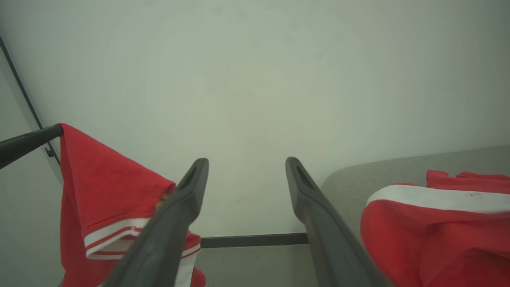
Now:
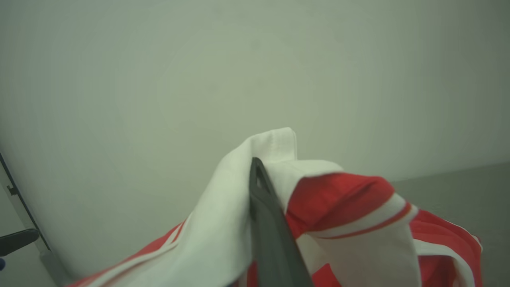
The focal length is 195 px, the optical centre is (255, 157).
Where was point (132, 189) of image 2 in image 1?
[162, 155]
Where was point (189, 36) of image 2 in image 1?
out of view
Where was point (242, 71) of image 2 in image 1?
[279, 22]
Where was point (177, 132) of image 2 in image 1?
[207, 94]
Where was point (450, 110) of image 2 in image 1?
out of view
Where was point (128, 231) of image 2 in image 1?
hidden
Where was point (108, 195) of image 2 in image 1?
[138, 160]
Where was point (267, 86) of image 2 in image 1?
[307, 39]
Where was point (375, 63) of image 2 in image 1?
[434, 12]
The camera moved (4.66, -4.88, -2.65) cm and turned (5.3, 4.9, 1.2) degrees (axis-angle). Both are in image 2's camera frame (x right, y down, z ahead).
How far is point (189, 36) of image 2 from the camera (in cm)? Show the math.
In image 1: out of view, so can't triangulate
Estimated depth ≈ 48.1 cm
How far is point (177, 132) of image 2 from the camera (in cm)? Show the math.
In image 1: (207, 94)
Lens distortion: small
Corrected for the turn = (207, 94) rotated by (-5.3, -4.9, -1.2) degrees = (189, 113)
Shift in y = 113 - 132 = -19 px
Pixels from centre = 113 - 157 = -44 px
Depth = (focal length × move down - pixels from centre × move ahead) / shift = (195 × (-4.88) - (-44) × (-2.65)) / (-19) = (-951.6 - 116.6) / (-19) = -1068.2 / (-19) = 56.2 cm
